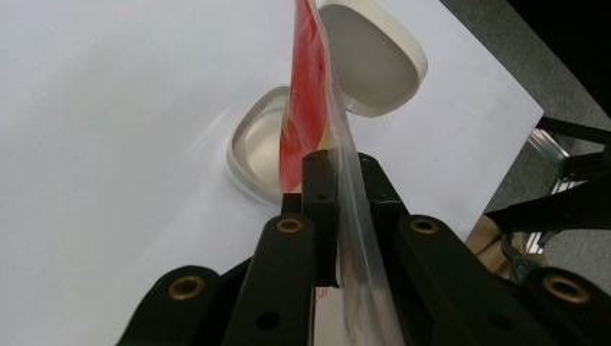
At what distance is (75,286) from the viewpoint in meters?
0.258

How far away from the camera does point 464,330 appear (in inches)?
1.87

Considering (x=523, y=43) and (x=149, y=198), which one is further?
(x=523, y=43)

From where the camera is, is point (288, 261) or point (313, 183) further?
point (313, 183)

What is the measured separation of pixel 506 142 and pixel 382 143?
0.176 m

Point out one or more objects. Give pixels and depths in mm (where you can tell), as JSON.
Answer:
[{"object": "pouch", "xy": [307, 94]}, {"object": "hinged lid", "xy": [375, 59], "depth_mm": 178}]

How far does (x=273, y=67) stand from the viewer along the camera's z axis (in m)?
0.325

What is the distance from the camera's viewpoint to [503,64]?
1.256 metres

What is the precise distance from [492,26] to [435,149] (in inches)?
47.39

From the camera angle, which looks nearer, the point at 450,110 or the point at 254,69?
the point at 254,69

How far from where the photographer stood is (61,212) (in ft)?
0.856

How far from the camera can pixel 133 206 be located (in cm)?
27.6

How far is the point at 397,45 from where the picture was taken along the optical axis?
0.158m

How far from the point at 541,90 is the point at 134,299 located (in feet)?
5.249

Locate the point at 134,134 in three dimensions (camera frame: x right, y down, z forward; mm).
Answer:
(-155, -35, 283)

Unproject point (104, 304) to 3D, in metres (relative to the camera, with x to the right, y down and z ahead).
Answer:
(-0.170, 0.111, 0.262)

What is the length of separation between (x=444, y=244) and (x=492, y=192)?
37.4cm

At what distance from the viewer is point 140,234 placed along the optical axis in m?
0.275
